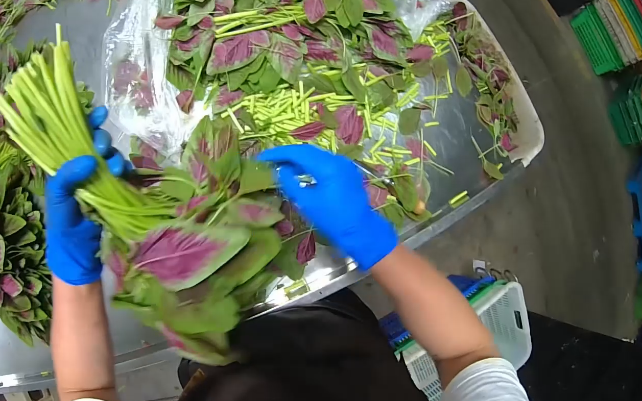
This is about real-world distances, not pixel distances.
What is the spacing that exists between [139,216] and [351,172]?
222 mm

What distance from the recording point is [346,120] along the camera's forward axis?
540 millimetres

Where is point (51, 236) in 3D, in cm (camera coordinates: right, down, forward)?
(-26.2, 4.2, 22.4)

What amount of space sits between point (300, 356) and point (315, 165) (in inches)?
8.56

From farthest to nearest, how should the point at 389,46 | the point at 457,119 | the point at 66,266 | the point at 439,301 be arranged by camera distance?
the point at 457,119
the point at 389,46
the point at 439,301
the point at 66,266

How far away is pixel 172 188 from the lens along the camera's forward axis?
0.326 meters

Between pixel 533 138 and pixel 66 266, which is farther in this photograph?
pixel 533 138

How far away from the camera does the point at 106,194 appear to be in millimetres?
246

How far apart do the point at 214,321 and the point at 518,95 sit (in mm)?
1110

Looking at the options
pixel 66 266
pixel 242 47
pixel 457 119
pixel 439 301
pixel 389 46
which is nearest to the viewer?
pixel 66 266

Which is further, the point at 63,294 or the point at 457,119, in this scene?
the point at 457,119

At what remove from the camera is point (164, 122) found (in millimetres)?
475

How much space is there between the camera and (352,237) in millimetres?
325

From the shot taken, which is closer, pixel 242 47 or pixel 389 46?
pixel 242 47

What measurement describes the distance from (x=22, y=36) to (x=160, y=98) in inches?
20.63

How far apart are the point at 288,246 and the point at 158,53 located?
0.410 meters

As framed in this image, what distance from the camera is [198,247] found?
0.286 metres

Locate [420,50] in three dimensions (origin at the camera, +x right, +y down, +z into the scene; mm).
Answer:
(211, -296, 565)

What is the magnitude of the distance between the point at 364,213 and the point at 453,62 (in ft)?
1.593

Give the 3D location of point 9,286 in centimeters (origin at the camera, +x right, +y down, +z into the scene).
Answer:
(-52.1, 16.6, 32.2)

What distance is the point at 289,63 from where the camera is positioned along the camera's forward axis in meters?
0.498

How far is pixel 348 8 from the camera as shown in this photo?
1.627ft

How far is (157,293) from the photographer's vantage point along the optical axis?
0.281 m
